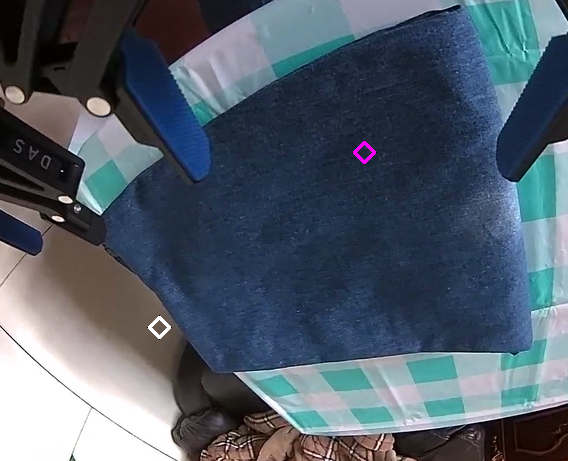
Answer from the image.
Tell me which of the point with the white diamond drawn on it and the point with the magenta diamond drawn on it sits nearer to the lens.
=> point with the magenta diamond drawn on it
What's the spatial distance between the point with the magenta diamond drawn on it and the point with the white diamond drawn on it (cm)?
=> 108.3
